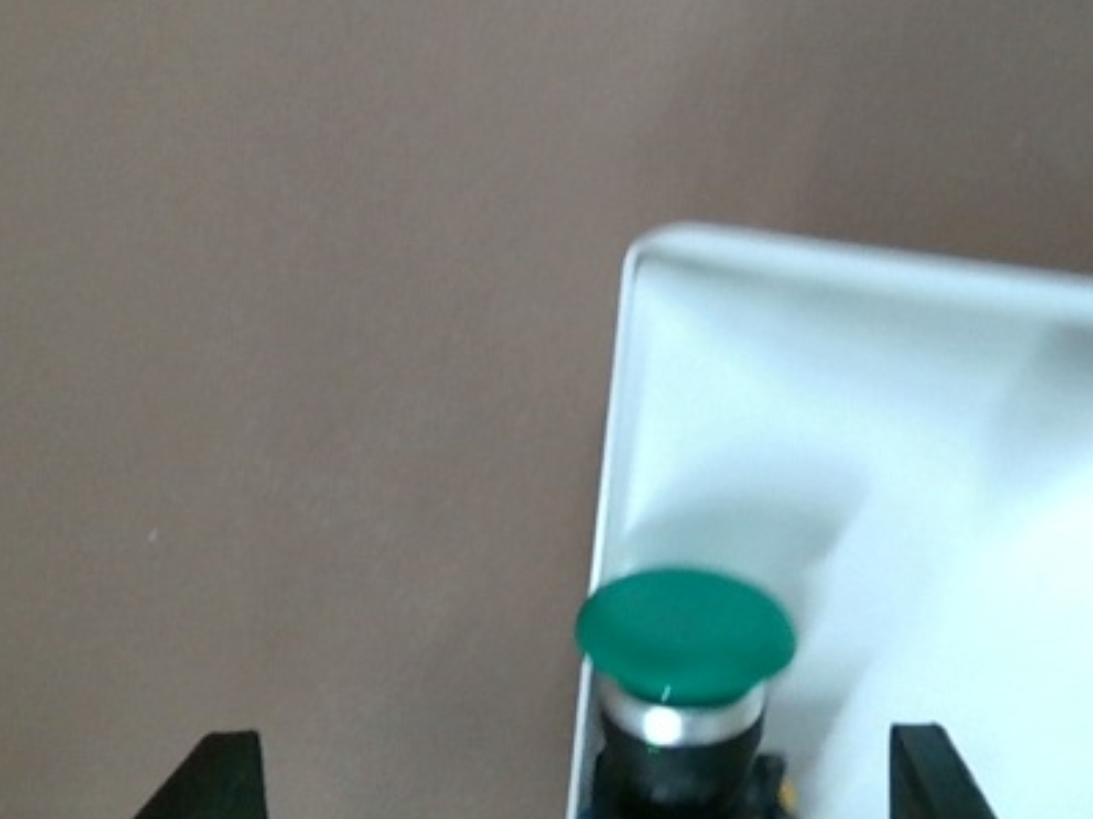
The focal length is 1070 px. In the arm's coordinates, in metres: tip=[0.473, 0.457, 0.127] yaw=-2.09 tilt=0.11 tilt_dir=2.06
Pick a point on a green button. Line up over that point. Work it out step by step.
Green button: at (690, 644)
Going straight down, the gripper lands at: (594, 658)
Offset right in the image ≈ 0.016 m
Offset up in the image ≈ 0.001 m
Image right, in the arm's axes = (cos(yaw), sin(yaw)) = (cos(-2.09), sin(-2.09)) = (-0.496, -0.868)
Image up, in the arm's axes = (-sin(yaw), cos(yaw)) = (0.868, -0.496)
Move = offset right × image right + offset up × image up = 0.016 × (-0.496, -0.868) + 0.001 × (0.868, -0.496) = (-0.007, -0.014) m
Target = tip + move = (0.473, 0.457) + (-0.007, -0.014) = (0.466, 0.443) m
Distance to move = √((-0.007)² + (-0.014)²) = 0.016 m
Already lined up (within 0.02 m)? 0.016 < 0.02, so yes
